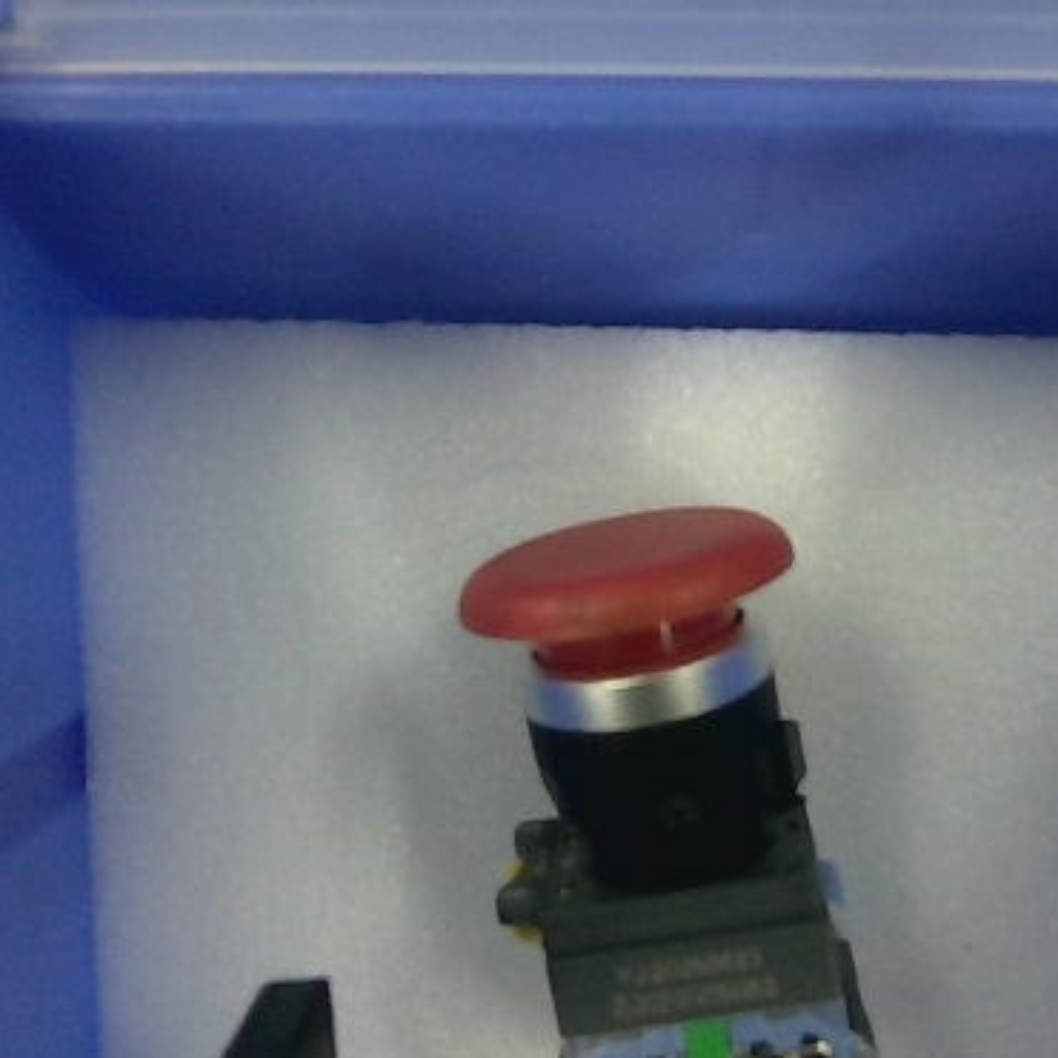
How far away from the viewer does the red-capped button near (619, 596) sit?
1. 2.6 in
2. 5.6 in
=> 2. 5.6 in
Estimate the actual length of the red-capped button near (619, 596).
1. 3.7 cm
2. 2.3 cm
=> 1. 3.7 cm
